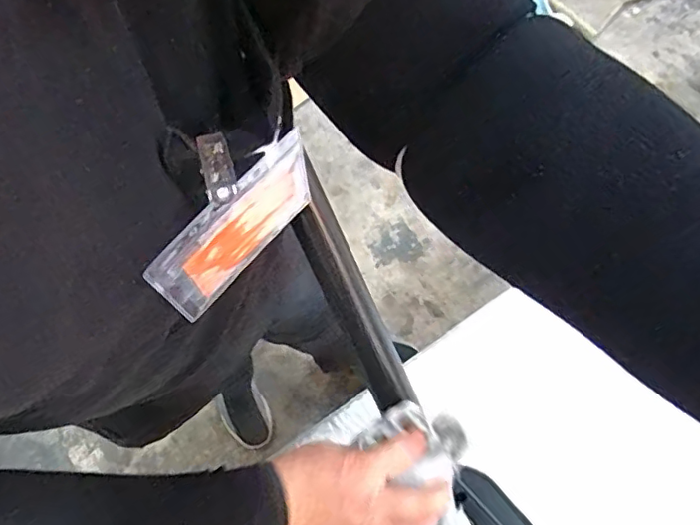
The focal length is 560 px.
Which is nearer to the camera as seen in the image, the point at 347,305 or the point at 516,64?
the point at 516,64

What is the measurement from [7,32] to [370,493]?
0.369 m

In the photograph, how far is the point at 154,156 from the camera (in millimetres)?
213

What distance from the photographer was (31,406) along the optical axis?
259 millimetres

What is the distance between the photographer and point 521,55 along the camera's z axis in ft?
0.751

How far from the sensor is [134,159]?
0.207 metres

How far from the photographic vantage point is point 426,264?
1410 millimetres

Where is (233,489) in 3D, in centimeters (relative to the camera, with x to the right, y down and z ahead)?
(-8.4, 16.4, 39.9)

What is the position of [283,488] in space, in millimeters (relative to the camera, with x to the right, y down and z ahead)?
(-50, 168, 411)

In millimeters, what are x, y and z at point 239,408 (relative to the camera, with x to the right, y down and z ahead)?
(-250, 331, 1250)

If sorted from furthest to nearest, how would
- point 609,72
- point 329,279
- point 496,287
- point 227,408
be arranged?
point 496,287
point 227,408
point 329,279
point 609,72

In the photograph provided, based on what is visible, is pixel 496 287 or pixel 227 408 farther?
pixel 496 287

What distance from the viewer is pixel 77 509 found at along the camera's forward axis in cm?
34.5

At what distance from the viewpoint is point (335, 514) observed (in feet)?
1.332

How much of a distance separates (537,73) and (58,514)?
359 millimetres

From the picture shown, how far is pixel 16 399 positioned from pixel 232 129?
0.154m

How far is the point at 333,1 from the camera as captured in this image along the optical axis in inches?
7.84

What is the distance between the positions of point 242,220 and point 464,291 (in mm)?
1176

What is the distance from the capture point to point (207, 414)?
4.309ft

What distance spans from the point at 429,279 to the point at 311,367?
361 mm

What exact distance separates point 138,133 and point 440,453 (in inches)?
13.65

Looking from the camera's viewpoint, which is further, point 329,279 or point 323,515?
point 329,279

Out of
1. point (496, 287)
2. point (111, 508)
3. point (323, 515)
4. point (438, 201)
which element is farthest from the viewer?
point (496, 287)
